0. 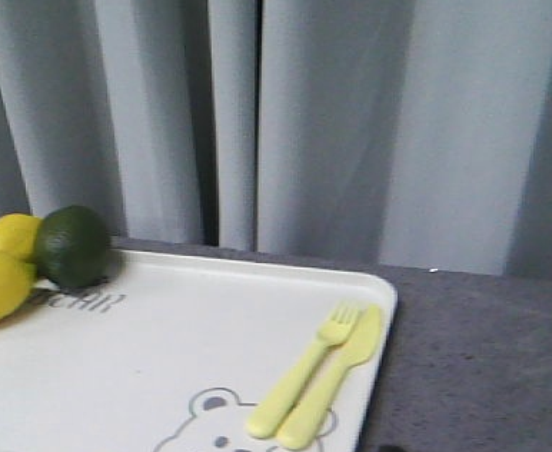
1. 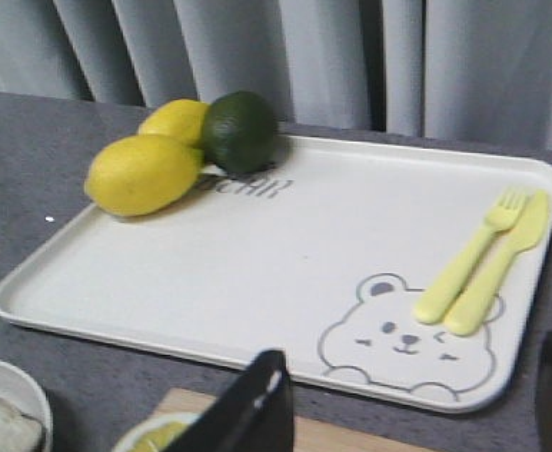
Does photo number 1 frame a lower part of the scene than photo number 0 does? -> Yes
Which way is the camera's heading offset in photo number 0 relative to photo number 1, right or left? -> Right
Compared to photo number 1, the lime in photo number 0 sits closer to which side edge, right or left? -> Left
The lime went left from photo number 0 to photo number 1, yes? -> No
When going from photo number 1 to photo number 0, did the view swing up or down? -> Up
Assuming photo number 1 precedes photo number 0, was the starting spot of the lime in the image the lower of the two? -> No
